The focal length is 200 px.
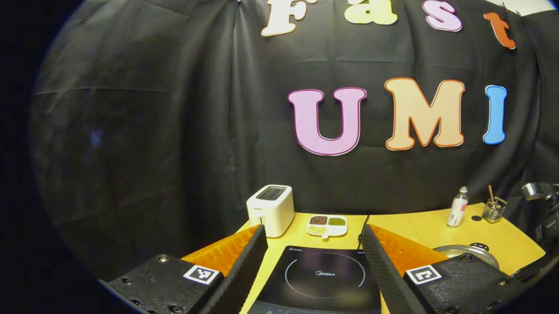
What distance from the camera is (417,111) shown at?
559 millimetres

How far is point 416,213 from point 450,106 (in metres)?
0.522

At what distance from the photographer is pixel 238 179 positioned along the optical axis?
0.935 meters

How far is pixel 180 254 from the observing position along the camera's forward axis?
0.629m

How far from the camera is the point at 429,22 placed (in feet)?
1.413

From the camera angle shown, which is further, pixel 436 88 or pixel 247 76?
pixel 247 76

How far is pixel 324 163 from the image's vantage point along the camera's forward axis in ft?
2.528

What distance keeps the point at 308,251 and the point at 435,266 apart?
508 millimetres

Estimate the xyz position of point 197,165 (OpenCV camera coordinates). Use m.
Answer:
(-0.353, 0.048, 0.788)

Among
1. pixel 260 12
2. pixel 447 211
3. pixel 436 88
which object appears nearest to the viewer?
pixel 436 88

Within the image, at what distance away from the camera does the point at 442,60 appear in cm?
46.1

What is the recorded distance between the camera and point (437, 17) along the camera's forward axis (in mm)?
401

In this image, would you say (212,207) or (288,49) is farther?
(212,207)

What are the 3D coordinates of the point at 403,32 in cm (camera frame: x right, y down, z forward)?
(47.0, -56.3, 50.2)

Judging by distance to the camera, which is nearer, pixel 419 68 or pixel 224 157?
pixel 419 68

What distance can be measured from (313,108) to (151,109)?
606 millimetres

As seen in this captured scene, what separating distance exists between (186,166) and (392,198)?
0.841 metres

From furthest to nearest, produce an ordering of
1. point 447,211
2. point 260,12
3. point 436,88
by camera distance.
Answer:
point 260,12 > point 447,211 > point 436,88

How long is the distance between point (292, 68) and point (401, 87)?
451 millimetres

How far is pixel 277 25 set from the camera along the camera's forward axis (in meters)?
0.721

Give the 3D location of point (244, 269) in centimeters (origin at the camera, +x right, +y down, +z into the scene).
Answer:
(-2.4, 7.4, 9.5)

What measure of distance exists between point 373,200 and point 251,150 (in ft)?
1.937

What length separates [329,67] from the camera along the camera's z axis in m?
0.669
